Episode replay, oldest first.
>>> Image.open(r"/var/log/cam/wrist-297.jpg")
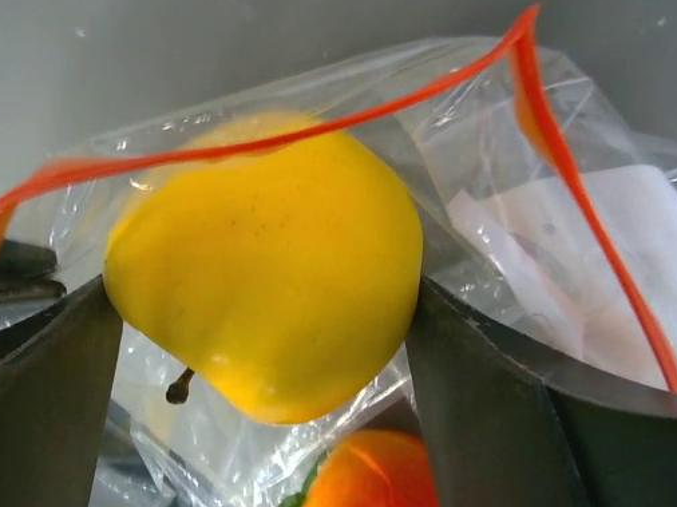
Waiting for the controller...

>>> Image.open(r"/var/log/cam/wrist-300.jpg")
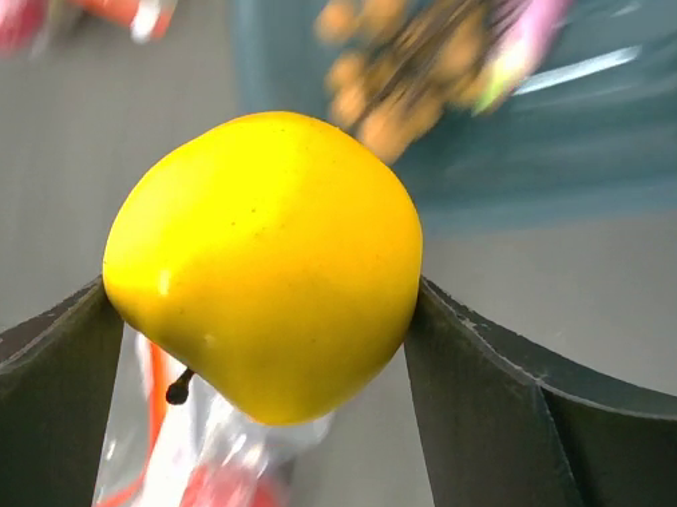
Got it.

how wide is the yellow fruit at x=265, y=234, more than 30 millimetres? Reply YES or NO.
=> YES
